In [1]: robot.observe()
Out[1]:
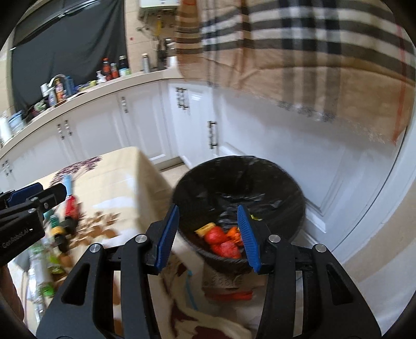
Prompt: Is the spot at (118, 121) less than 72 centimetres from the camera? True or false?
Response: false

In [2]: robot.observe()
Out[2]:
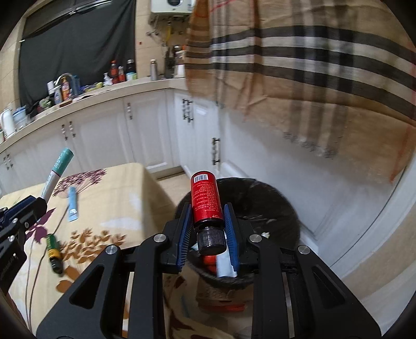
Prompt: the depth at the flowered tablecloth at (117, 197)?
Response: 26.0 centimetres

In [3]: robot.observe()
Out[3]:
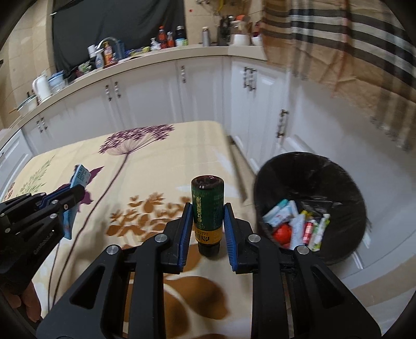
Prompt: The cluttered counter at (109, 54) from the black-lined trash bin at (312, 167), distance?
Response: 176.3 centimetres

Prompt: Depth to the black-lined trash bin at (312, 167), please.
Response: 35.2 centimetres

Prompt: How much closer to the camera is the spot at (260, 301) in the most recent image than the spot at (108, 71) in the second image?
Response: 108.7 centimetres

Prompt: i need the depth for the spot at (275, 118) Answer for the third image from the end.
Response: 33.8 centimetres

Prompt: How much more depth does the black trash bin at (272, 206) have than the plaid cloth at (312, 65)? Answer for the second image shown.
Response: 21.2 centimetres

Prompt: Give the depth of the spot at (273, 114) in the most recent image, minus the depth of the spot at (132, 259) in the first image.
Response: 54.5 centimetres

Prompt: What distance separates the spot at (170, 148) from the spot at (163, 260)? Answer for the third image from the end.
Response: 124.0 centimetres

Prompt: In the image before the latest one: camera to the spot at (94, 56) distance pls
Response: 96.7 centimetres

